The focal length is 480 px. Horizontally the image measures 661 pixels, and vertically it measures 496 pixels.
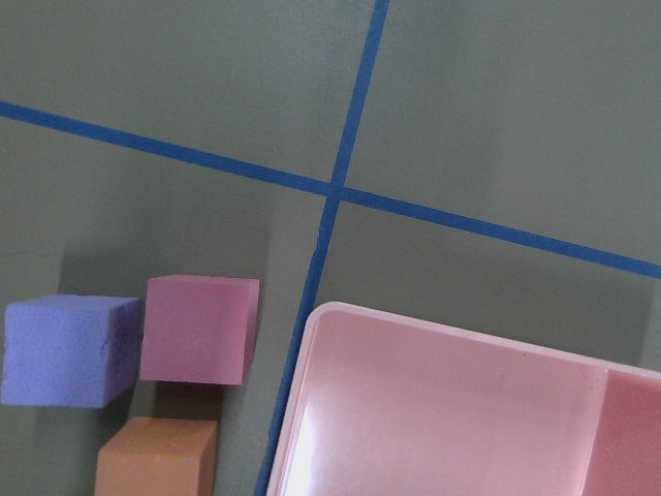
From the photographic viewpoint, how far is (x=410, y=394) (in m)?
0.352

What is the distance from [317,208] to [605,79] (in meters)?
0.243

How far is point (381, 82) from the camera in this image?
13.88 inches

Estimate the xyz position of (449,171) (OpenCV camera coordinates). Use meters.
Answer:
(0.089, -0.056, 0.356)

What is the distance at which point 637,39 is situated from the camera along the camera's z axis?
1.201 ft

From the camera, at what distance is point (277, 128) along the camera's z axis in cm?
34.8

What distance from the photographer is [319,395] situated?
0.348 m

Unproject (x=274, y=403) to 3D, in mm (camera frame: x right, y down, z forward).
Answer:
(-41, 115, 348)

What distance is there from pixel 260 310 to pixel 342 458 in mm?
124

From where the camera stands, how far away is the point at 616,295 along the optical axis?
365 millimetres

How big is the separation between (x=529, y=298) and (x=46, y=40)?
0.398m

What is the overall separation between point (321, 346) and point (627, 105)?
0.298 metres

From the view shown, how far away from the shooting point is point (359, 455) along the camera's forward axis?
1.149 feet

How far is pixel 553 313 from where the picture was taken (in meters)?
0.362

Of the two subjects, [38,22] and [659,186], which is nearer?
[38,22]

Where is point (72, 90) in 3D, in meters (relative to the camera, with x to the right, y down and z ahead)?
(-0.183, -0.111, 0.338)

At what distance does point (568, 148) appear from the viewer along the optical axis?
36.3cm

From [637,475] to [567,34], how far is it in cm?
32.1

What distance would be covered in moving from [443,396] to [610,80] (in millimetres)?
273
